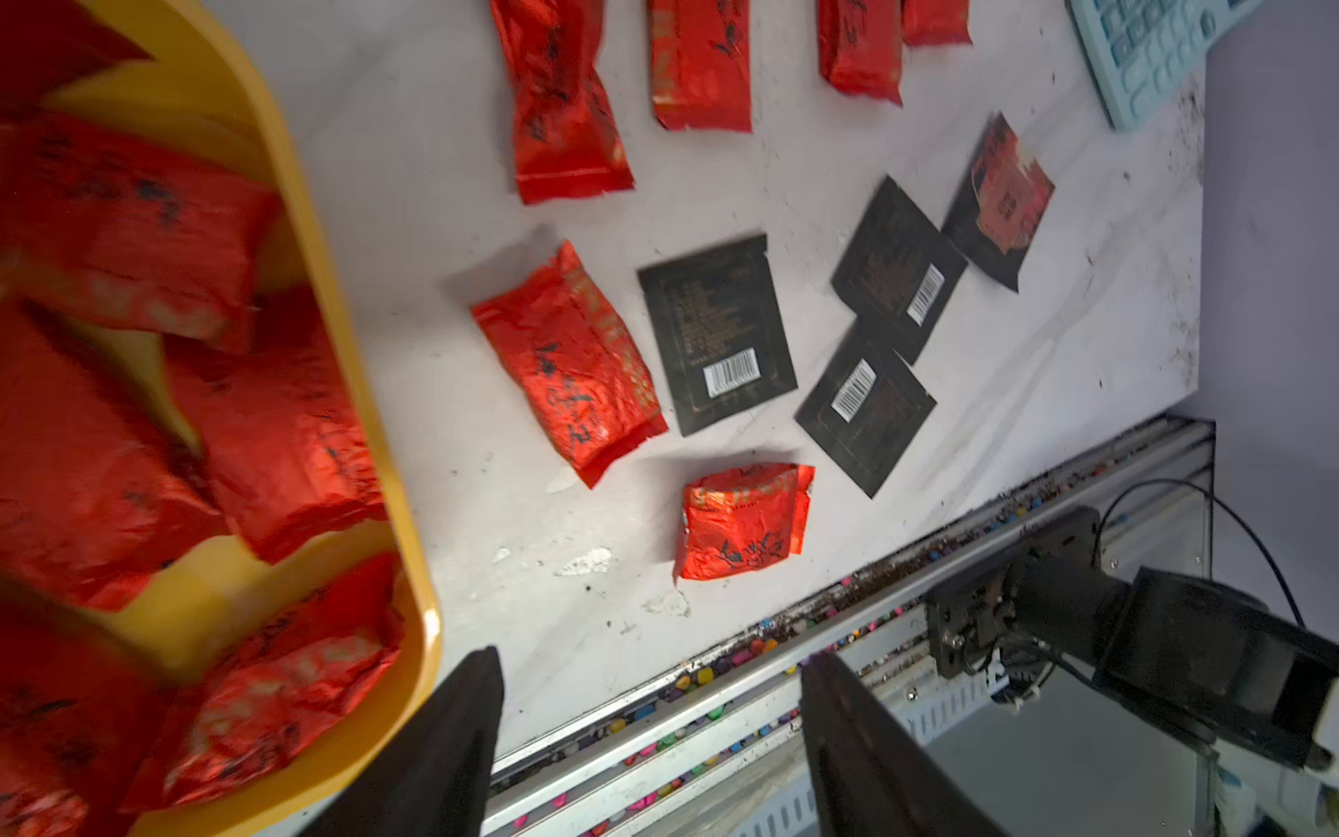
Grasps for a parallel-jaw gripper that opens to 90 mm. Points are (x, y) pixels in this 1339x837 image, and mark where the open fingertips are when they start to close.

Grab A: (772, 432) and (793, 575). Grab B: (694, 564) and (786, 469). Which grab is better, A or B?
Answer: A

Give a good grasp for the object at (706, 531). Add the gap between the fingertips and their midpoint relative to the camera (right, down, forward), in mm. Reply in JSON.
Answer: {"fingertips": [[740, 581], [742, 447]], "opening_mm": 77, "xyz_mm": [50, 57, 278]}

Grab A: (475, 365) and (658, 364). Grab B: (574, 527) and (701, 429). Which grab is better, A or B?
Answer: A

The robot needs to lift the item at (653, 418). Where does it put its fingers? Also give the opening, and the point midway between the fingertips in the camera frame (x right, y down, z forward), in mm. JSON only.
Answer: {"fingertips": [[507, 418], [641, 326]], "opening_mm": 79, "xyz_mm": [-40, -19, 233]}

